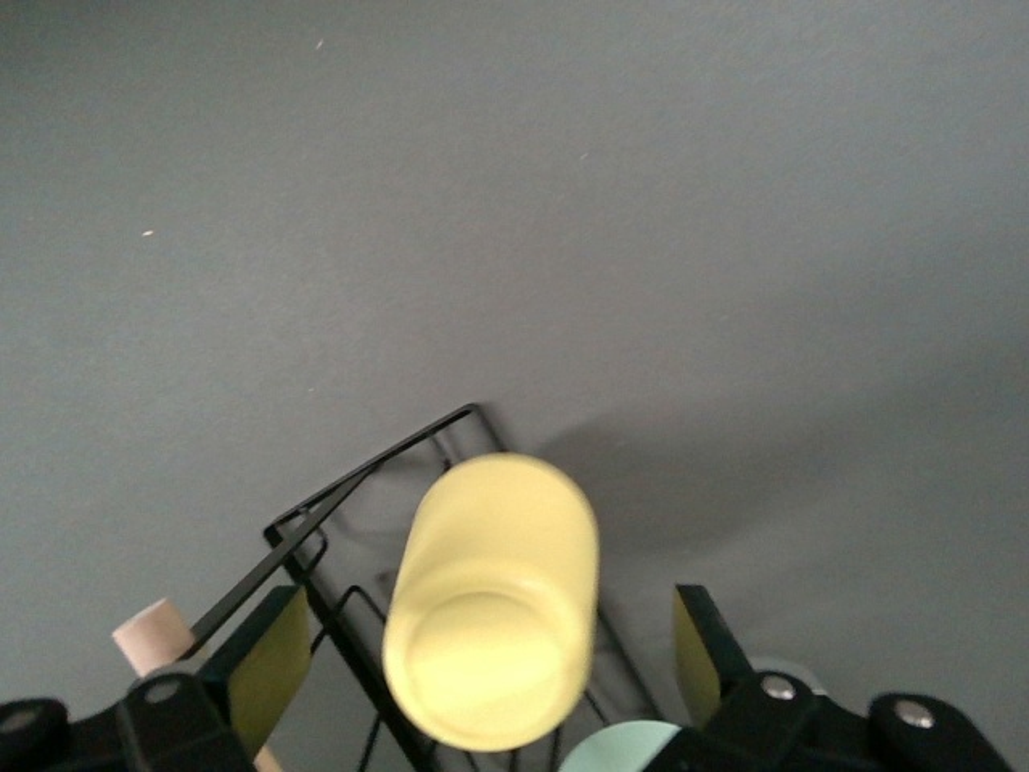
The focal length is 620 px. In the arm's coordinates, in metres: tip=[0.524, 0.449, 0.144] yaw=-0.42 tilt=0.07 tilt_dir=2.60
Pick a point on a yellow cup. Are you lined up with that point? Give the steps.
Yellow cup: pixel (487, 642)
Spot straight below the gripper: (485, 586)
Gap right in the image ≈ 0.001 m
Gap up in the image ≈ -0.017 m
Image right, in the arm's axes = (cos(yaw), sin(yaw)) = (cos(-0.42), sin(-0.42)) = (0.913, -0.408)
Image up, in the arm's axes = (-sin(yaw), cos(yaw)) = (0.408, 0.913)
Move = gap right * image right + gap up * image up = 0.001 * (0.913, -0.408) + (-0.017) * (0.408, 0.913) = (-0.006, -0.016) m
New position = tip + move = (0.524, 0.449) + (-0.006, -0.016) = (0.518, 0.433) m
Distance to move = sqrt((-0.006)^2 + (-0.016)^2) = 0.017 m
Lined up (within 0.02 m)? 0.017 < 0.02, so yes
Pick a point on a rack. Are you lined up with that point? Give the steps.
Rack: pixel (298, 539)
Spot straight below the gripper: (485, 586)
Gap right in the image ≈ -0.114 m
Gap up in the image ≈ -0.036 m, after correcting for the viewing angle (in raw pixels, the point is above the landing spot)
Image right, in the arm's axes = (cos(yaw), sin(yaw)) = (cos(-0.42), sin(-0.42)) = (0.913, -0.408)
Image up, in the arm's axes = (-sin(yaw), cos(yaw)) = (0.408, 0.913)
Move = gap right * image right + gap up * image up = -0.114 * (0.913, -0.408) + (-0.036) * (0.408, 0.913) = (-0.119, 0.014) m
New position = tip + move = (0.524, 0.449) + (-0.119, 0.014) = (0.405, 0.463) m
Distance to move = sqrt((-0.119)^2 + 0.014^2) = 0.120 m
Lined up (within 0.02 m)? 0.120 >= 0.02, so no
